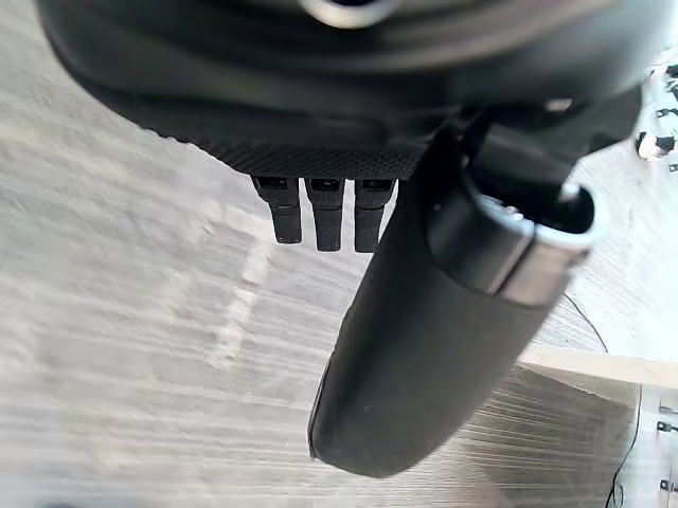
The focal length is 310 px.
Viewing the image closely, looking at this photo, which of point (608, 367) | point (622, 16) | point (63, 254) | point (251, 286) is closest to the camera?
point (622, 16)

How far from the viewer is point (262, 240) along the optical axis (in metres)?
0.64

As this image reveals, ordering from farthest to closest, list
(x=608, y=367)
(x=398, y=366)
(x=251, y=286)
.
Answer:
1. (x=608, y=367)
2. (x=251, y=286)
3. (x=398, y=366)

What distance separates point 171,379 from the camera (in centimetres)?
54.4

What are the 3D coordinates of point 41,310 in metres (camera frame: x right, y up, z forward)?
(-0.457, -0.062, 0.457)

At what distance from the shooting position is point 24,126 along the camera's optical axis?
0.44 m

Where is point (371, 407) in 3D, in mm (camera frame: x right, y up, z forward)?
(4, -28, 64)

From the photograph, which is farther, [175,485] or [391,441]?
[175,485]

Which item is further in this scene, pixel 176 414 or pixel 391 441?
pixel 176 414

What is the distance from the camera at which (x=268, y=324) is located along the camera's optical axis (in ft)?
2.09

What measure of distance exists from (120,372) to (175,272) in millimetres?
178

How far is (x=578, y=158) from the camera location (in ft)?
0.17

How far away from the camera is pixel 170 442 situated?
1.770 ft

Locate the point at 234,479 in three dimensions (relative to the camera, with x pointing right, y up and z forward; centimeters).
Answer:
(-22.4, -39.9, 59.3)

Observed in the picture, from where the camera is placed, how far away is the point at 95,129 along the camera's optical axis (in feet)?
1.61

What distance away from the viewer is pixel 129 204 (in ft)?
1.70

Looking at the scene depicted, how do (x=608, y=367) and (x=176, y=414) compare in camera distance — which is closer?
(x=176, y=414)

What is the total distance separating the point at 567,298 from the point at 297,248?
118.8cm

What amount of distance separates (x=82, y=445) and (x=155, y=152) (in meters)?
0.48

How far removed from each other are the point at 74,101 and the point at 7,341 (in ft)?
1.20

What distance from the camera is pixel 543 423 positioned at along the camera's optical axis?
1136 mm

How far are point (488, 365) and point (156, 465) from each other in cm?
66.9

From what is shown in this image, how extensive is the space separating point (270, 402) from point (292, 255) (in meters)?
0.30
